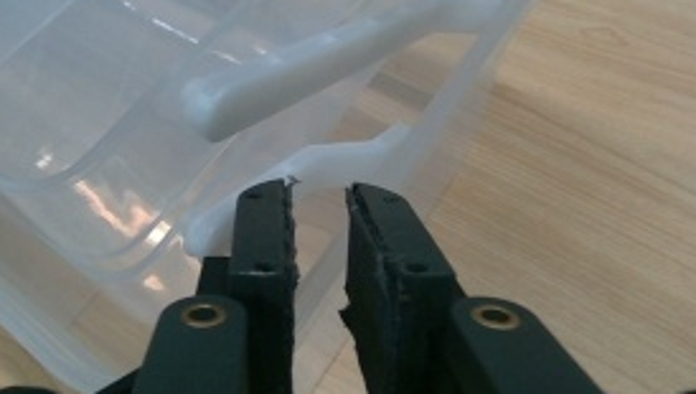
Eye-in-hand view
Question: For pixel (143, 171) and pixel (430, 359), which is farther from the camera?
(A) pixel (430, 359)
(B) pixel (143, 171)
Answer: B

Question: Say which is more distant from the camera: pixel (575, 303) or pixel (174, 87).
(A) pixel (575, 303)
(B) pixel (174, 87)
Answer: B

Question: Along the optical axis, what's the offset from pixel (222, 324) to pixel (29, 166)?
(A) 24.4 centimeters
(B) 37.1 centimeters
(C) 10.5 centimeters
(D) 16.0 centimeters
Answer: D

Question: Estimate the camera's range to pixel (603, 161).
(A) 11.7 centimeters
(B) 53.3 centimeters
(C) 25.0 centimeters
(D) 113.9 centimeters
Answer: C

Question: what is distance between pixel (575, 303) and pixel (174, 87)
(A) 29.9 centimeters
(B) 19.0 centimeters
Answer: B

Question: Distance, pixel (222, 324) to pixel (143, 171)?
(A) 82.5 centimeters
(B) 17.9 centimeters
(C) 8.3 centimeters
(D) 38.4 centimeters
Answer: B

